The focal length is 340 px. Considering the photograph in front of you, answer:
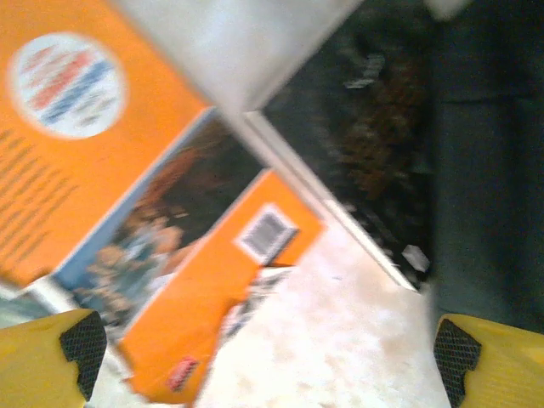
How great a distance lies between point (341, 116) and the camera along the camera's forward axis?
0.218 meters

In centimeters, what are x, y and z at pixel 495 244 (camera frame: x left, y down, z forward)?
(-15.6, 2.6, 22.6)

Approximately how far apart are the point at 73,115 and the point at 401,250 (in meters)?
0.240

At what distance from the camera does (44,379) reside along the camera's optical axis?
0.234 ft

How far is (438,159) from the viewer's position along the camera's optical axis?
0.783ft

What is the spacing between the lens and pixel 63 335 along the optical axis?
7.7cm

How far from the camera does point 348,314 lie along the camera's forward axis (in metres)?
0.280

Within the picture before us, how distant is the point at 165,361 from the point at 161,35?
19.1 cm

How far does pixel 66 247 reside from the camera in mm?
179

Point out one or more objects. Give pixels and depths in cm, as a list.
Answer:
- orange book (127, 187): 18.6 cm

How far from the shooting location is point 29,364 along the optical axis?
6.7 centimetres

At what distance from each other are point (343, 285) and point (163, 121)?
0.604 feet

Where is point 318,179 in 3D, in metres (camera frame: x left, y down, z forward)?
(-0.034, -0.018, 0.222)

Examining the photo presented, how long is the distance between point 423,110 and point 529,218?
0.098 metres

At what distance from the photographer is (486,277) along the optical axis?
9.27 inches

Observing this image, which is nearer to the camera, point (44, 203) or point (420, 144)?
point (44, 203)

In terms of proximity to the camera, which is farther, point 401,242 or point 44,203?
point 401,242
